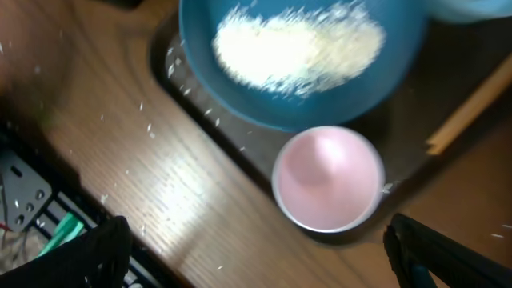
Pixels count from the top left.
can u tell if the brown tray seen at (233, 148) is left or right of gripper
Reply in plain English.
The side of the gripper that the brown tray seen at (233, 148) is on is the left.
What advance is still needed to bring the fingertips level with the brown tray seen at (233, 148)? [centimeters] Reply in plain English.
The axial distance from the jaws to the brown tray seen at (233, 148) is 17.4 centimeters.
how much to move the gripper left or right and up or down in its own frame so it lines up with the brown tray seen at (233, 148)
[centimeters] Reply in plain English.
The in-plane displacement from the gripper axis to the brown tray seen at (233, 148) amounts to 2.3 centimeters to the left and 4.7 centimeters down.
